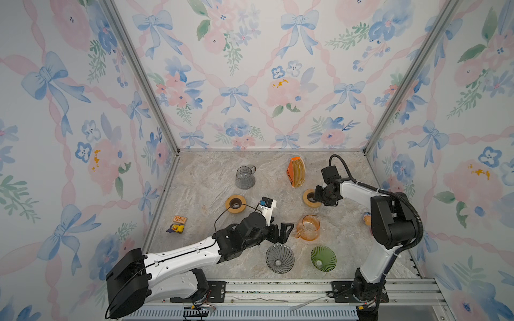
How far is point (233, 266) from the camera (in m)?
0.821
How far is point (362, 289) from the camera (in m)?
0.667
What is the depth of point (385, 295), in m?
0.747
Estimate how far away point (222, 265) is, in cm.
82.2
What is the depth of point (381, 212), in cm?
51.9
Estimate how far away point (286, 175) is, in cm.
112.4
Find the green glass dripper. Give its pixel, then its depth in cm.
(324, 259), 82.5 cm
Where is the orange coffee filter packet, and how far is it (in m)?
(296, 169), 1.048 m
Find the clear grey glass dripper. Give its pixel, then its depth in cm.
(279, 259), 81.8 cm
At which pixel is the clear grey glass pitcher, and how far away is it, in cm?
(245, 179), 100.8 cm
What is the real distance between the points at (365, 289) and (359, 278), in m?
0.032
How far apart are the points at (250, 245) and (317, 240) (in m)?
0.403
